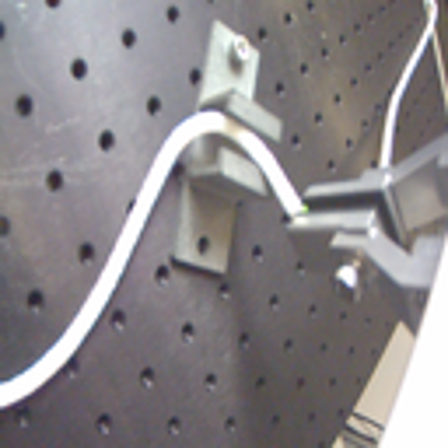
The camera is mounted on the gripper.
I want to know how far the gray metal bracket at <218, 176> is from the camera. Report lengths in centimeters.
Relative to the camera, the gray metal bracket at <218, 176> sits at a depth of 14.9 centimeters.
